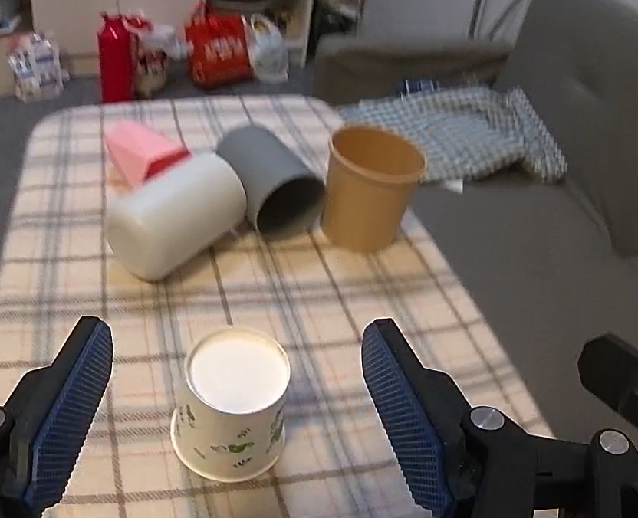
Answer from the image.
Kindly provide the distance between the spot at (10,149) and the white cup at (175,221). In cm, please. Use a full sentence. Answer: distance from the spot at (10,149) to the white cup at (175,221) is roughly 130.8cm
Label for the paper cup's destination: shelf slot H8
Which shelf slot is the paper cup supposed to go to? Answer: Slot H8
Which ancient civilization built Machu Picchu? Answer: The Inca
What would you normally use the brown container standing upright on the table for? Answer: Holding drinks or food
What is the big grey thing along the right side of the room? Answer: A sofa
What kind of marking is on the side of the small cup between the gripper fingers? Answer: It has small green leaf-like designs printed on it.
